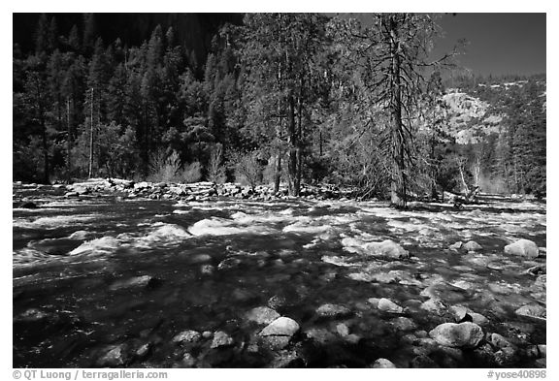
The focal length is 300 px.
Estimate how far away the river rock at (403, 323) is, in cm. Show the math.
Edge pixels: (390, 321), (416, 326)
Actual size: about 18.7 cm
Apparent size = sqrt((416 - 390)^2 + (326 - 321)^2) = 26 px
Depth = focal length * actual size / apparent size = 300 * 18.7 / 26 = 215.8 cm
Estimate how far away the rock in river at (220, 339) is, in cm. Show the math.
Edge pixels: (211, 339), (234, 339)
Actual size: about 14.1 cm
Apparent size = 234 - 211 = 23 px
Depth = focal length * actual size / apparent size = 300 * 14.1 / 23 = 183.9 cm
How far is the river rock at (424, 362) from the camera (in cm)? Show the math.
Edge pixels: (410, 366), (439, 366)
Actual size: about 17.2 cm
Apparent size = 439 - 410 = 29 px
Depth = focal length * actual size / apparent size = 300 * 17.2 / 29 = 177.9 cm
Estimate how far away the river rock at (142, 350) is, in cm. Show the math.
Edge pixels: (136, 356), (151, 343)
Actual size: about 11.7 cm
Apparent size = sqrt((151 - 136)^2 + (356 - 343)^2) = 20 px
Depth = focal length * actual size / apparent size = 300 * 11.7 / 20 = 175.5 cm
